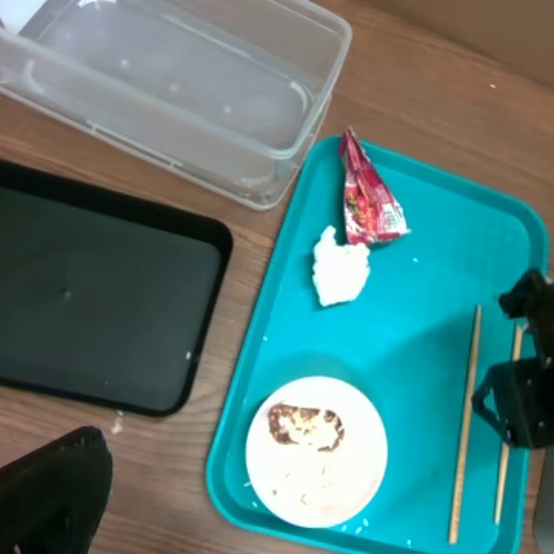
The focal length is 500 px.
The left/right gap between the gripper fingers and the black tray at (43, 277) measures 27.7cm to the left.
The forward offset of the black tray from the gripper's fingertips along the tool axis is 33.0cm.
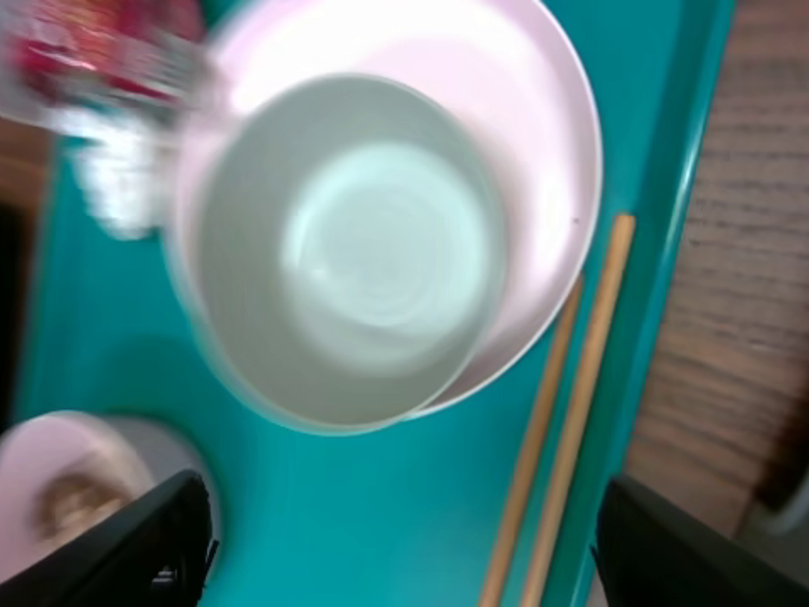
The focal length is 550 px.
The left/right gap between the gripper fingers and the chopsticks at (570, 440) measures 6.2cm to the right.
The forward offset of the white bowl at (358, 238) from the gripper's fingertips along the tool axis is 15.3cm.
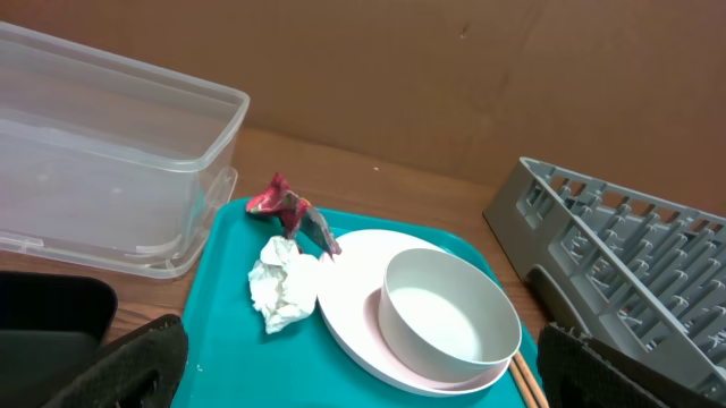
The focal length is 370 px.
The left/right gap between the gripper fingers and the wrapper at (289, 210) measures 6.4cm to the left.
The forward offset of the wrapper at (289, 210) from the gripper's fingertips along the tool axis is 21.5cm.
